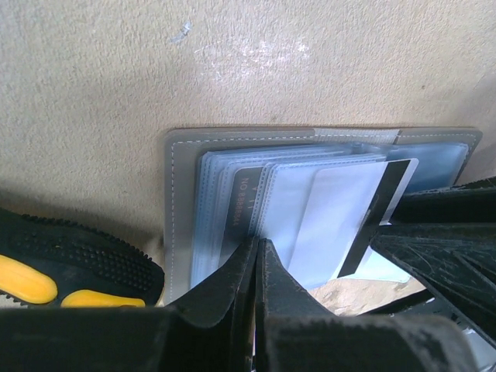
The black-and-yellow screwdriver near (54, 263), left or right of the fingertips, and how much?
Probably 60 millimetres to the left.

